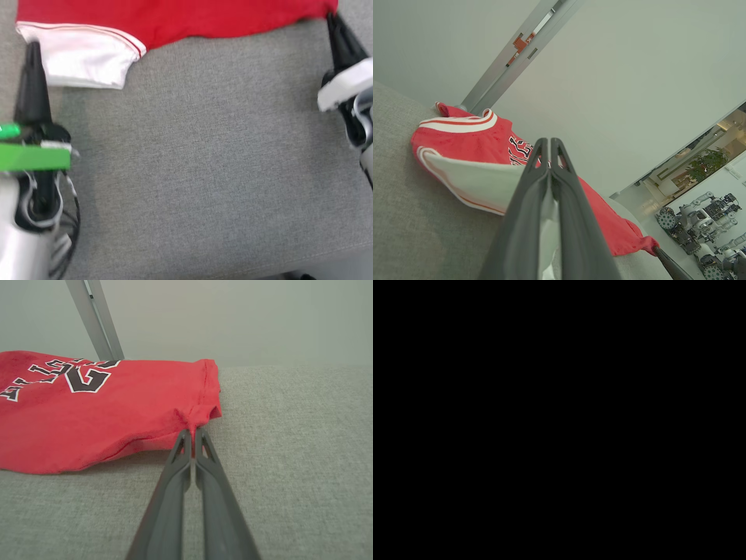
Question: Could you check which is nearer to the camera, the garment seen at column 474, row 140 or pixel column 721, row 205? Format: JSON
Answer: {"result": "garment seen at column 474, row 140"}

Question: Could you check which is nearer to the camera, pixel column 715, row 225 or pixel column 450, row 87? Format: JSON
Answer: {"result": "pixel column 450, row 87"}

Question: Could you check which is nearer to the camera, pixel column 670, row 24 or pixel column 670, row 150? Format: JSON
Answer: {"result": "pixel column 670, row 24"}

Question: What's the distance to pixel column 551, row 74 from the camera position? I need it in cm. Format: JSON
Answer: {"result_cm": 56.9}

